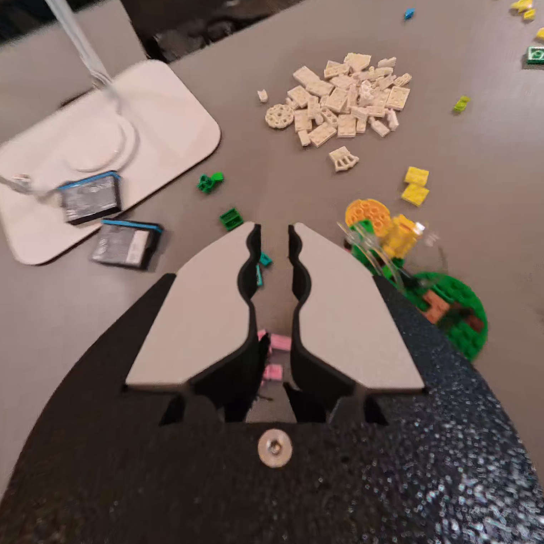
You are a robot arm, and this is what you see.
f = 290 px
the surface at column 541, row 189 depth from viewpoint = 22.3 cm
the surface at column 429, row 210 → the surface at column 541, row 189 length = 8.6 cm
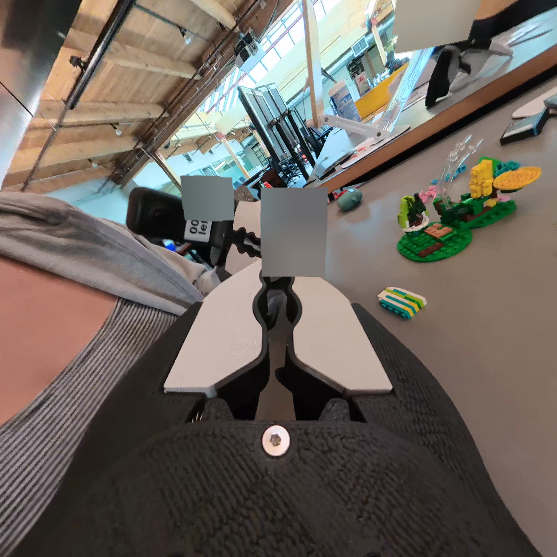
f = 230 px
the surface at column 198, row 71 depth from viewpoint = 477.1 cm
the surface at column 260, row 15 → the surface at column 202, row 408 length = 678.2 cm
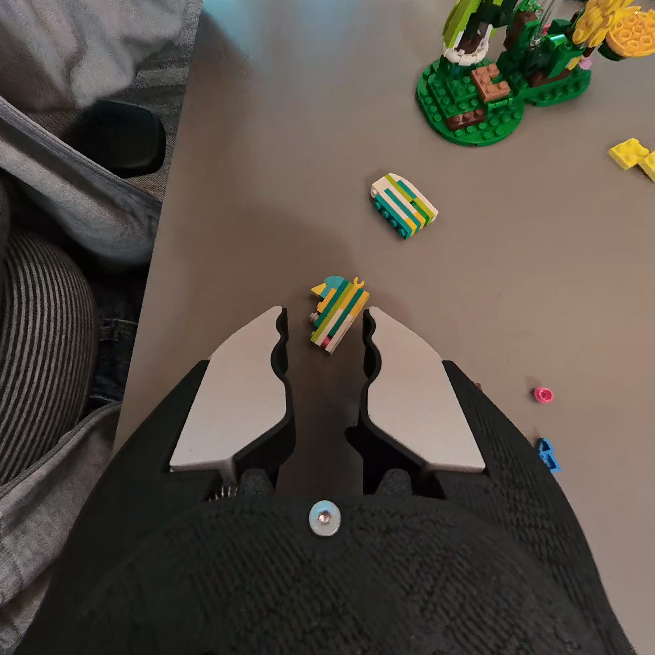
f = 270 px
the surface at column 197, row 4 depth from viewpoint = 31.3 cm
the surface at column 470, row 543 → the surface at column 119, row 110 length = 38.0 cm
